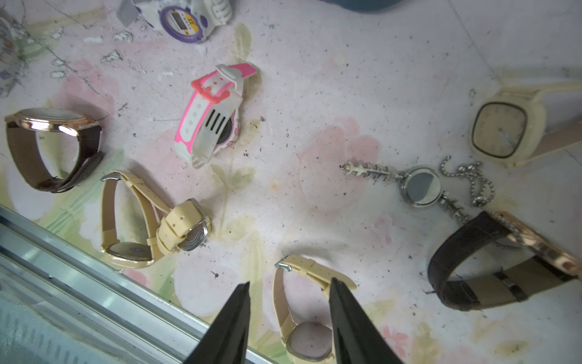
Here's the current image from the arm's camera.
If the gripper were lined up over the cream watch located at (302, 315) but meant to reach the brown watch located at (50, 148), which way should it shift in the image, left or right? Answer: Left
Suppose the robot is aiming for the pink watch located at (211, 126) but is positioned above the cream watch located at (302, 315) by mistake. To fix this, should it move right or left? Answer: Left
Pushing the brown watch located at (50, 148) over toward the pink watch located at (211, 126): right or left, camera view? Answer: Right
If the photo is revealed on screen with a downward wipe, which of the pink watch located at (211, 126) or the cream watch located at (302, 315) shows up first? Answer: The pink watch
